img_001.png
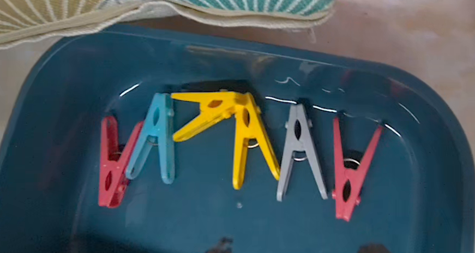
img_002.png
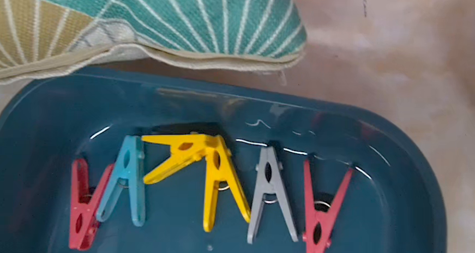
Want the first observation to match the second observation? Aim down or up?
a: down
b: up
b
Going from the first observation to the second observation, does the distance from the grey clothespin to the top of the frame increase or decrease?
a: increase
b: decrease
a
